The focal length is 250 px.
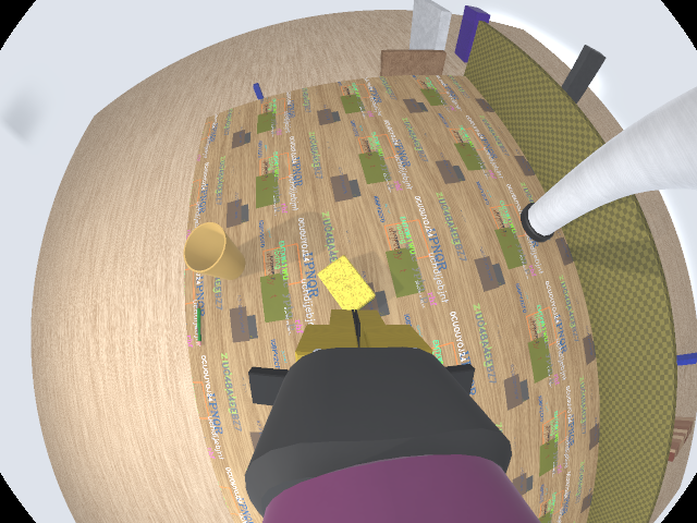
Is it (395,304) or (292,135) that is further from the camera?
(292,135)

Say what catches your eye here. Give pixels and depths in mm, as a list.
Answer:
- pen [198, 325]: 419 mm
- sponge [346, 284]: 402 mm
- cup [209, 250]: 424 mm

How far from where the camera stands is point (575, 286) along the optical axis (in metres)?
0.402

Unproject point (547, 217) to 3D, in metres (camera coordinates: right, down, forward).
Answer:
(0.377, -0.084, 0.373)

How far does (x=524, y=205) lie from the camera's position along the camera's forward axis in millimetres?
466

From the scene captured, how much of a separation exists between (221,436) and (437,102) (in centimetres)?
93.2

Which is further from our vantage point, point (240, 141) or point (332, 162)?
point (240, 141)

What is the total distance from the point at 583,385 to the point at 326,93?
0.976 meters

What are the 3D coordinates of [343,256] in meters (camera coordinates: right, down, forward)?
(-0.008, -0.008, 0.417)

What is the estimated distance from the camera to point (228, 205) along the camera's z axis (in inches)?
19.83

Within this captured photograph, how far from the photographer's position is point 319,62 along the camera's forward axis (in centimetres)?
207.3

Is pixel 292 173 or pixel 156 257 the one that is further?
pixel 156 257

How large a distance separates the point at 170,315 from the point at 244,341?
1366 millimetres

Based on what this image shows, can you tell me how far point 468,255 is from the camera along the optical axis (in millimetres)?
439

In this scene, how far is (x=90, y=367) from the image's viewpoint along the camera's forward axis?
122.8 cm

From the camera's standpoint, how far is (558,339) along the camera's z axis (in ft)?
1.226

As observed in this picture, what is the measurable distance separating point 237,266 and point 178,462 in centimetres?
173.4

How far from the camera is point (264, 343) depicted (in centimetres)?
41.2
